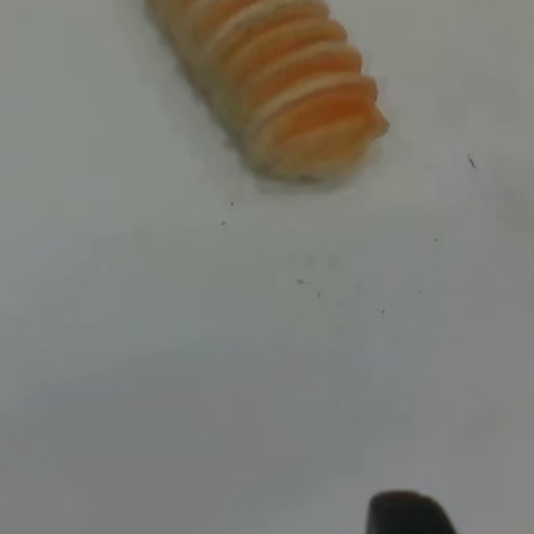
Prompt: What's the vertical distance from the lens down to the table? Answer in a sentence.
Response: The lens's height over the table is 16.6 inches.

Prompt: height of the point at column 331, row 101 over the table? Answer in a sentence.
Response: Relative to the table, the height of the point at column 331, row 101 is 1.5 inches.

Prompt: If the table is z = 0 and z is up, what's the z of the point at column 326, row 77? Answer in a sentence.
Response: Relative to the table, the height of the point at column 326, row 77 is 1.6 inches.

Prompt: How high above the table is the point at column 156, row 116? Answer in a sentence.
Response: Measured up from the table, the point at column 156, row 116 is at 0.0 inches.

